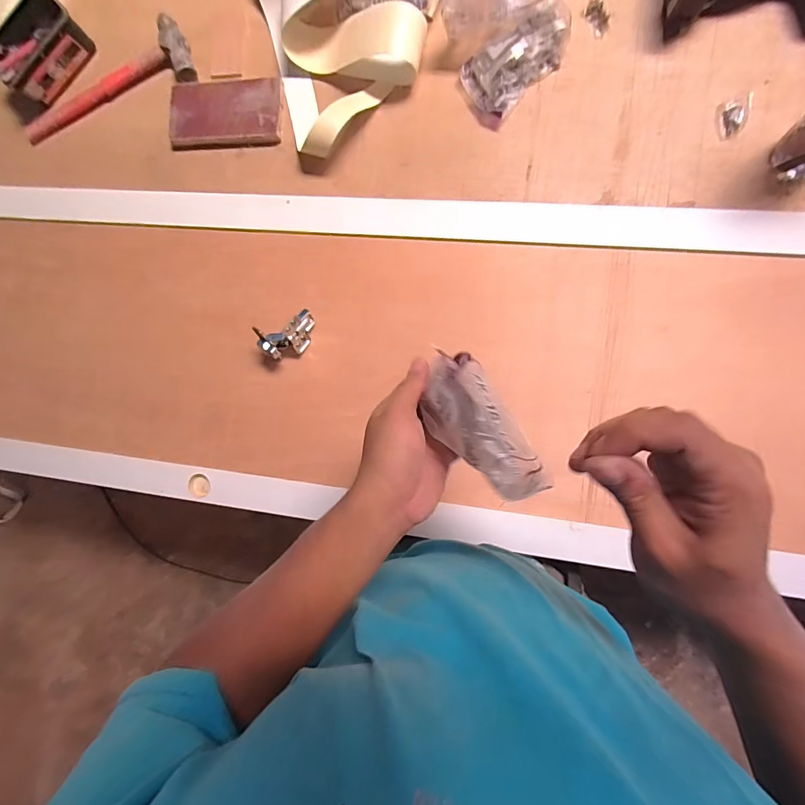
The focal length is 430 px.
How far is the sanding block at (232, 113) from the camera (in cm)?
62.7
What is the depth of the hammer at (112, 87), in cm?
65.3
